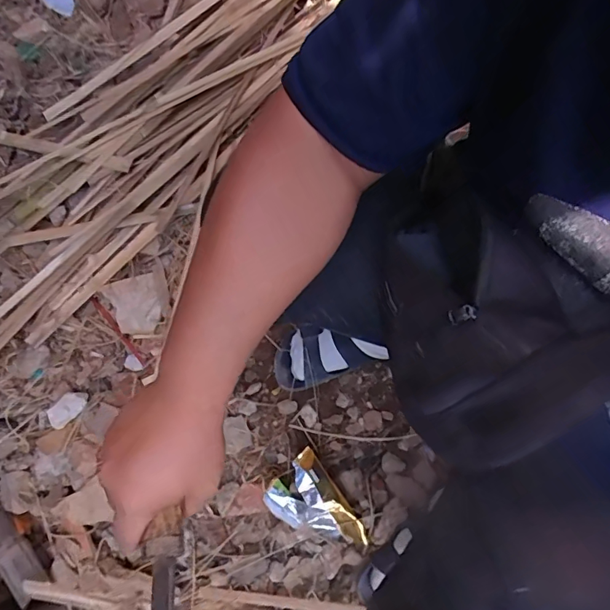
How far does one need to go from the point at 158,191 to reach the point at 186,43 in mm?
318

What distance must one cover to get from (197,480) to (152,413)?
2.37 inches

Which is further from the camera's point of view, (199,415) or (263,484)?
(263,484)

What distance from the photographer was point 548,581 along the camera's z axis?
1.048 ft

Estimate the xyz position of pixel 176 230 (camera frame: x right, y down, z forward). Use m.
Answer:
(-0.233, -0.134, 0.835)

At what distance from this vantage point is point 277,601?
2.124 ft

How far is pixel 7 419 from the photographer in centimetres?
72.3

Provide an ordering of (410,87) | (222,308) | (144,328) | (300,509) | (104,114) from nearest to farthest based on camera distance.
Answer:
(410,87) → (222,308) → (300,509) → (144,328) → (104,114)

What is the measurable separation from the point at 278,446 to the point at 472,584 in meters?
0.435

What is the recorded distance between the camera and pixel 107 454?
33.9 cm

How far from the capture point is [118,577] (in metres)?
0.622

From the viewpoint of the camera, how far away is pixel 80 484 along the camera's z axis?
0.675 m

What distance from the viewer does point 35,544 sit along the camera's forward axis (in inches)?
26.59

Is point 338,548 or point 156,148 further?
point 156,148

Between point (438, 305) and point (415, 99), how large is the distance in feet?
0.414

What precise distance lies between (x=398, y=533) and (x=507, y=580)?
0.353 metres

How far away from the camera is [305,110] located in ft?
1.007

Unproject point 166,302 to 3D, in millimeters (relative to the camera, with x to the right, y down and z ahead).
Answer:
(-238, -4, 799)

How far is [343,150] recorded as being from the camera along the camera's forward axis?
309 millimetres

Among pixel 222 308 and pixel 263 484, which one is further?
pixel 263 484

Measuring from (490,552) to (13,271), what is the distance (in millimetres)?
860

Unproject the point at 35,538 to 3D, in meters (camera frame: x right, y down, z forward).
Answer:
(-0.397, 0.343, 0.680)

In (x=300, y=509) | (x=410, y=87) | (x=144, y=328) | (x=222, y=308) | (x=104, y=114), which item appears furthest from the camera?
(x=104, y=114)
